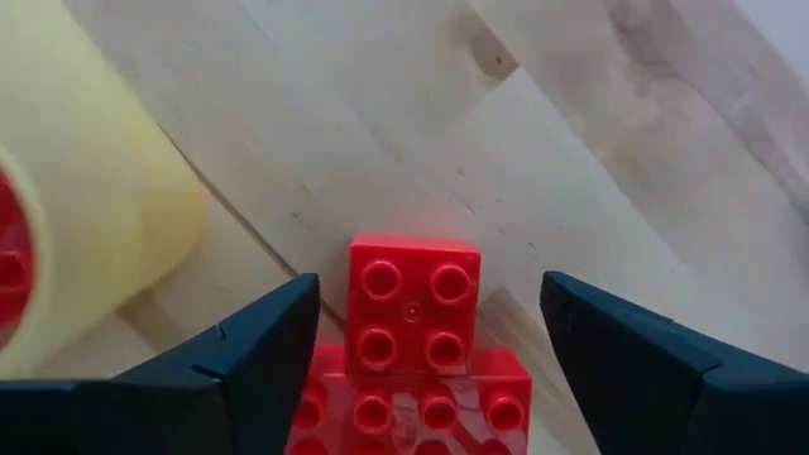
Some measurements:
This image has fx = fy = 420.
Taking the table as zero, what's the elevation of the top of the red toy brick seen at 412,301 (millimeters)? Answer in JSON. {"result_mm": 22}
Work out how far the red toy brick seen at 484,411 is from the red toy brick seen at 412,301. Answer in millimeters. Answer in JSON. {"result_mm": 33}
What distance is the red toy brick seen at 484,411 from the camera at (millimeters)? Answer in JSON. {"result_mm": 102}
